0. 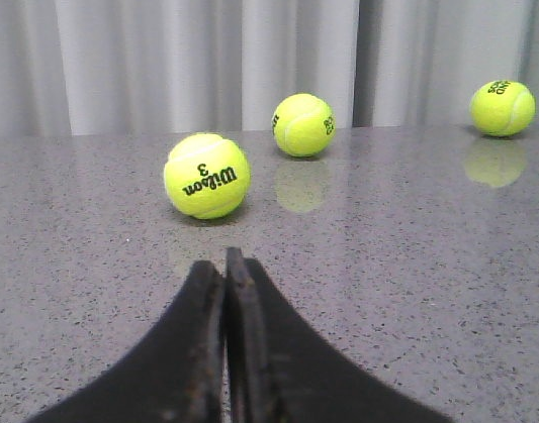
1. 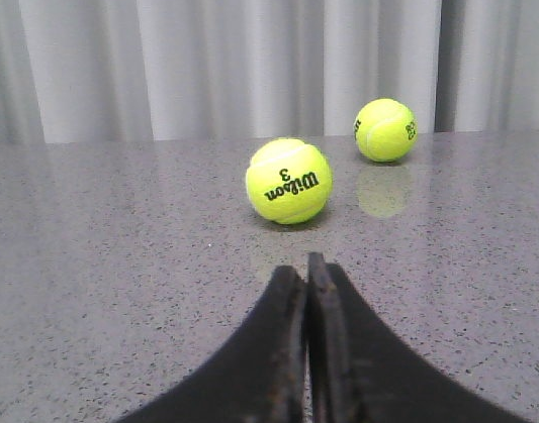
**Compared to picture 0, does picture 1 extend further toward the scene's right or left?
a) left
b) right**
a

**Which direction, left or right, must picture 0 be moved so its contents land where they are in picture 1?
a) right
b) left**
a

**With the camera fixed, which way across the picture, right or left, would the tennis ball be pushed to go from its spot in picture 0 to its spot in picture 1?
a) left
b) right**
b

